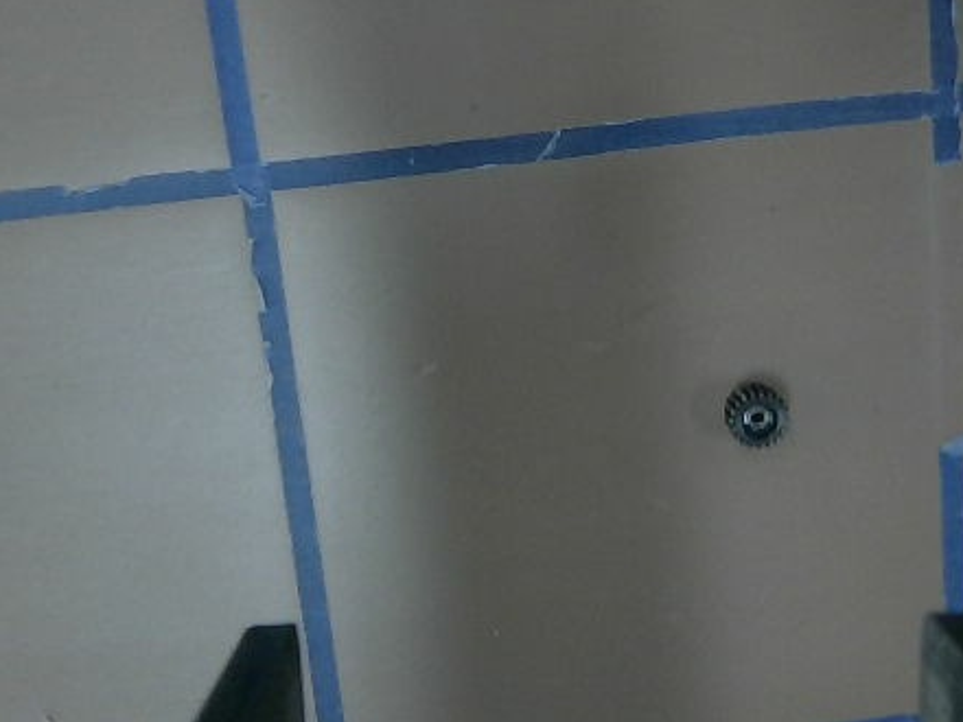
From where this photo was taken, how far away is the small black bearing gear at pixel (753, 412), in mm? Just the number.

366

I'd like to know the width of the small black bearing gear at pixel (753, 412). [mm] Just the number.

22

